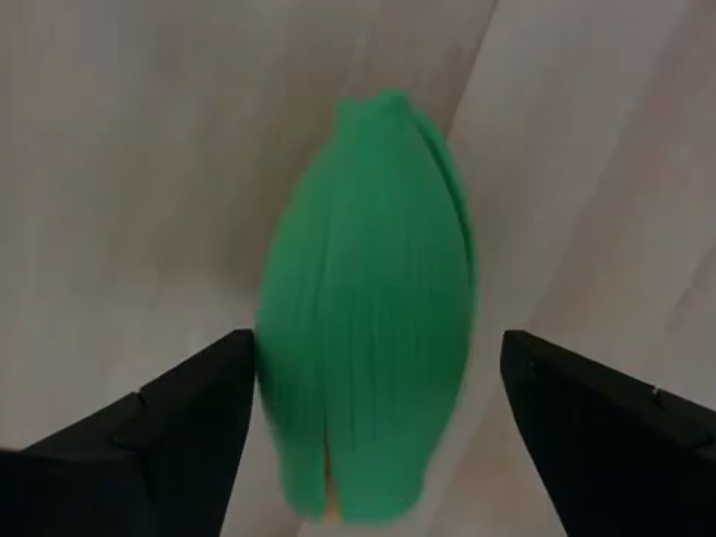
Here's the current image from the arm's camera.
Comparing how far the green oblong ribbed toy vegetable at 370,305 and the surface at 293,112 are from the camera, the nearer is the green oblong ribbed toy vegetable at 370,305.
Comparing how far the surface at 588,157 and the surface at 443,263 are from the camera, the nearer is the surface at 443,263.
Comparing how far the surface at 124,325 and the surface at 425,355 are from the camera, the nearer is the surface at 425,355.
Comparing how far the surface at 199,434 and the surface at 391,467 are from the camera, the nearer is the surface at 199,434.
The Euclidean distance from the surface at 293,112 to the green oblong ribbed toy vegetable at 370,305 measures 52 millimeters.
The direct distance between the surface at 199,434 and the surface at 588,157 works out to 122 millimeters.
